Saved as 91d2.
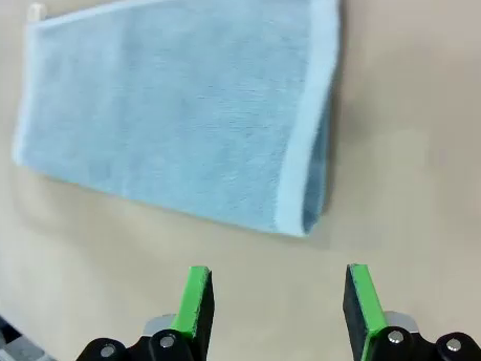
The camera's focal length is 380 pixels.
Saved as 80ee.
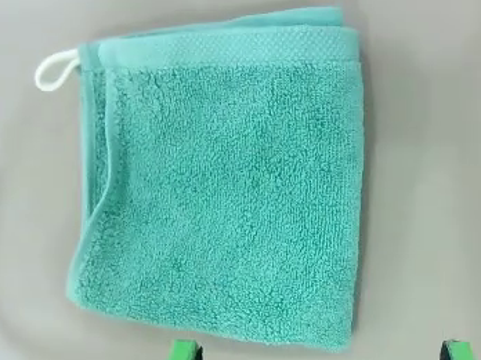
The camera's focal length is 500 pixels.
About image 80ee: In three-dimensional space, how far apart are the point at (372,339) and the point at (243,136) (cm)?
Best guess: 14 cm.

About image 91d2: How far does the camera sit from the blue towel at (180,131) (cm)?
The camera is 29 cm from the blue towel at (180,131).

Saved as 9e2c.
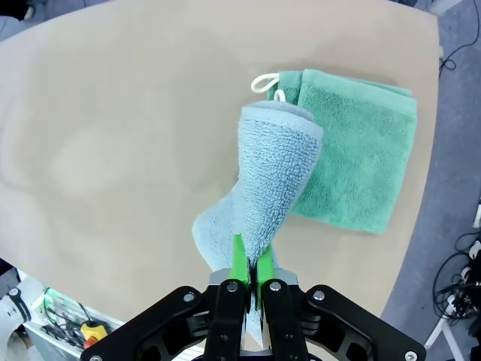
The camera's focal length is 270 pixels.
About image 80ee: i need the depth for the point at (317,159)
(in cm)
Roughly 26 cm.

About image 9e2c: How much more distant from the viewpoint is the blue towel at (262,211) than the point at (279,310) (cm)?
4 cm.

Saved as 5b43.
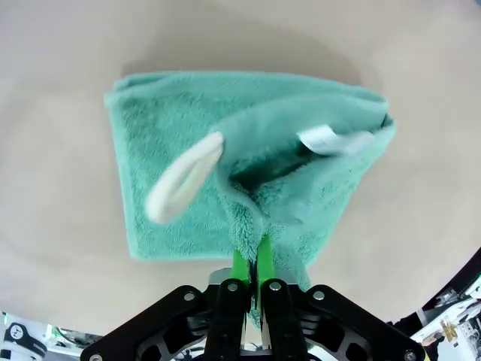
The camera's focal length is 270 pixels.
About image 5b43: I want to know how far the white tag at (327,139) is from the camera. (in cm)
Around 16 cm.

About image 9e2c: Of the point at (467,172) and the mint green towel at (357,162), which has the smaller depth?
Looks like the mint green towel at (357,162).

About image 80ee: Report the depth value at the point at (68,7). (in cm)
The point at (68,7) sits about 33 cm away.

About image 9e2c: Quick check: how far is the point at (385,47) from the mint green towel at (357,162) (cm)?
Around 15 cm, point to point.

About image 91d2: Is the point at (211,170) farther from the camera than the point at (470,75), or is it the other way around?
The point at (211,170) is farther.

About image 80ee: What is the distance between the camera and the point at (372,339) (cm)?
Estimated at 27 cm.

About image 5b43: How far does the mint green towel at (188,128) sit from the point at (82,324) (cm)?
They're about 39 cm apart.

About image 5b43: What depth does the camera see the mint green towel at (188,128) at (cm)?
I'd say 17 cm.

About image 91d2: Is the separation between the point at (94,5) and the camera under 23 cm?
nope

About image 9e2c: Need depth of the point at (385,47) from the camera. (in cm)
28 cm.

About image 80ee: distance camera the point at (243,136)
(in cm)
Depth: 27 cm.

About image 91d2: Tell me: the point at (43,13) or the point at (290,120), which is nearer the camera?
Pretty sure it's the point at (290,120).

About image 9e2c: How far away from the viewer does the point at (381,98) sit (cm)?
The depth is 26 cm.

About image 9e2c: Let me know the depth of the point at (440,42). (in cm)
Around 92 cm.

